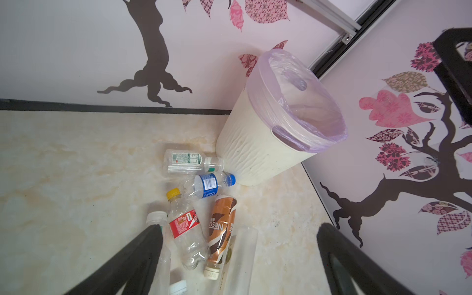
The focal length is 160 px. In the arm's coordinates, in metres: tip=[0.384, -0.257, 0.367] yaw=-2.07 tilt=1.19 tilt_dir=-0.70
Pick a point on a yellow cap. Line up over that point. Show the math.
Yellow cap: pixel (174, 192)
Going straight down, the gripper lands at: (160, 269)
Gap right in the image ≈ -0.011 m (measured in the arm's xy plane; from this camera angle, the point appears right of the landing spot)
Gap up in the image ≈ 0.135 m
Image right, in the arm's axes = (cos(yaw), sin(yaw)) = (cos(-2.07), sin(-2.07)) = (-0.479, -0.878)
Image up, in the arm's axes = (-sin(yaw), cos(yaw)) = (0.878, -0.479)
Move = gap right × image right + gap up × image up = -0.011 × (-0.479, -0.878) + 0.135 × (0.878, -0.479) = (0.124, -0.055) m
Goal = tip + move = (0.384, -0.257) + (0.124, -0.055) = (0.508, -0.312) m
Distance to move = √(0.124² + (-0.055)²) = 0.136 m
Lined up before the move (within 0.02 m)? 0.136 ≥ 0.02, so no
